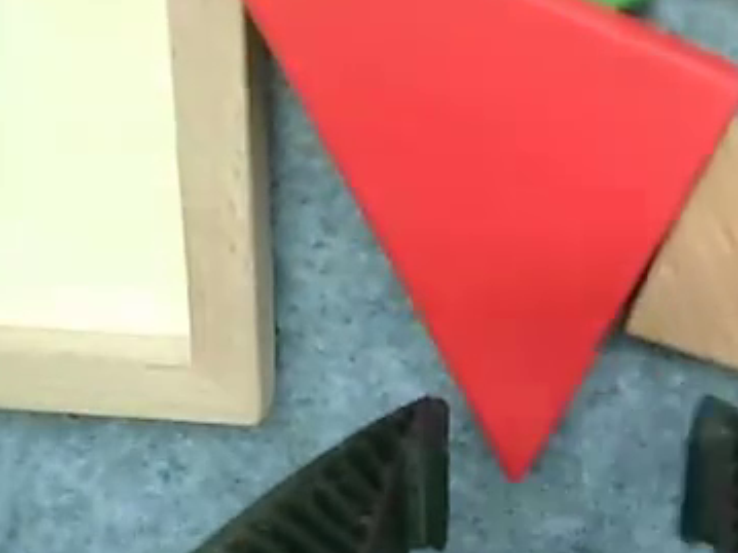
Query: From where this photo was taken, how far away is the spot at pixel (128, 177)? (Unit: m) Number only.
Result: 0.135
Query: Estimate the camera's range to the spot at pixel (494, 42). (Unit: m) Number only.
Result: 0.106
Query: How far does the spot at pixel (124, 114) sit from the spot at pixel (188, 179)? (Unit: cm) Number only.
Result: 1.4
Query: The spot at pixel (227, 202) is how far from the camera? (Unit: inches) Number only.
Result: 5.0
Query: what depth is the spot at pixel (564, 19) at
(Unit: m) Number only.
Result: 0.104
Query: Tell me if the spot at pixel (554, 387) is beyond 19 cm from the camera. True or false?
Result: false
